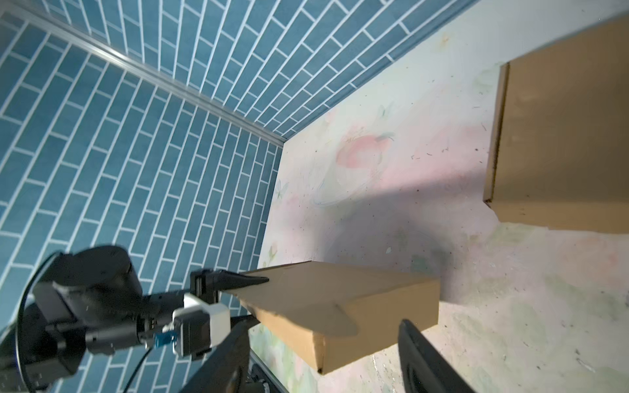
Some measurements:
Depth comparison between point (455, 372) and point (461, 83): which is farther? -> point (461, 83)
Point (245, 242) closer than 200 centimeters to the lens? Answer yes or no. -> yes
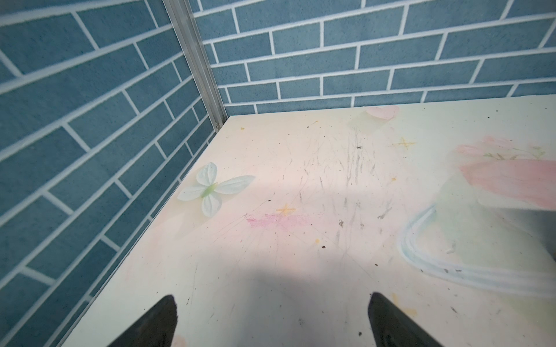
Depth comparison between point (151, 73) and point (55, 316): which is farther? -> point (151, 73)
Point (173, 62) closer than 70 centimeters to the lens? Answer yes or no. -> yes
